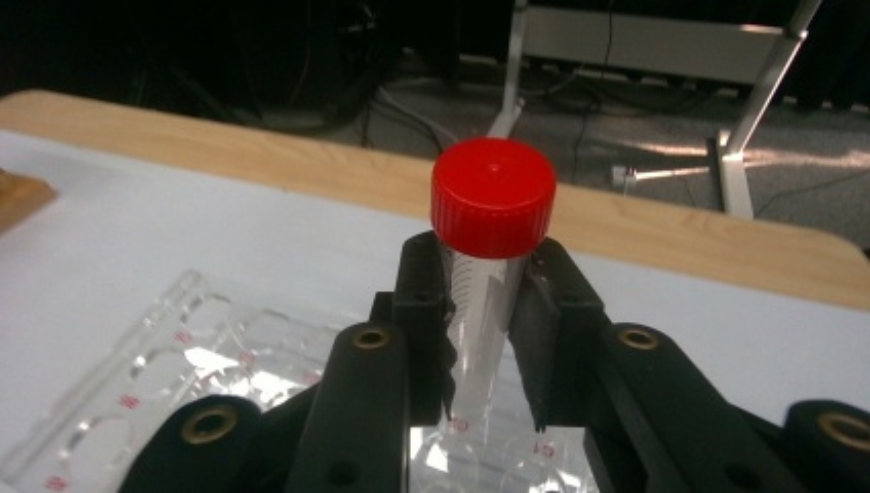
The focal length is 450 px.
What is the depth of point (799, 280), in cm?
28.7
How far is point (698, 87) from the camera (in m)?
1.77
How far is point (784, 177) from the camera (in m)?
1.36
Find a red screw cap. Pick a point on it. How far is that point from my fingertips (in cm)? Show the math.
Where the fingertips would meet: at (469, 271), depth ≈ 11.2 cm
Red screw cap: at (493, 177), depth ≈ 6.2 cm
Forward = object depth - fingertip depth = 6.2 - 11.2 = -5.0 cm
Right of the fingertips ≈ -0.1 cm
Down from the fingertips ≈ -1.6 cm
Total distance = √(forward² + right² + down²) = √((-5.0)² + (-0.1)² + (-1.6)²) = 5.3 cm
